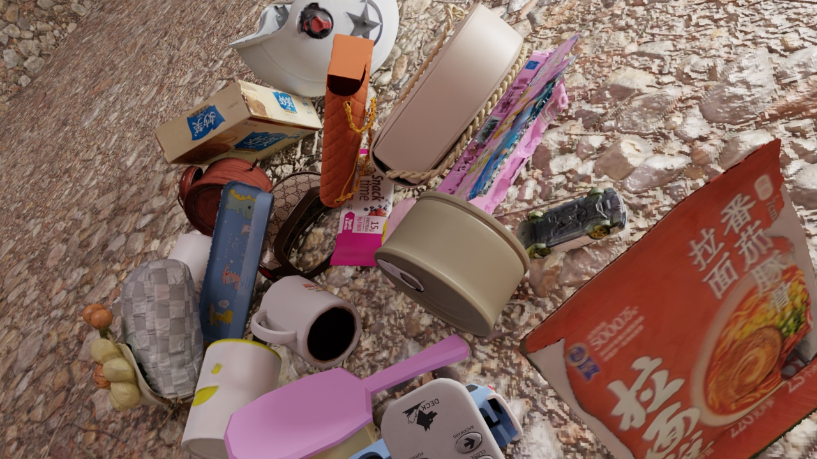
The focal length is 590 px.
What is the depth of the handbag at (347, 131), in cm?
68.3
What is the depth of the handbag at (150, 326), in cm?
69.2
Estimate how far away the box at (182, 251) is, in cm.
82.5
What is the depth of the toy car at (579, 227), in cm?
55.9
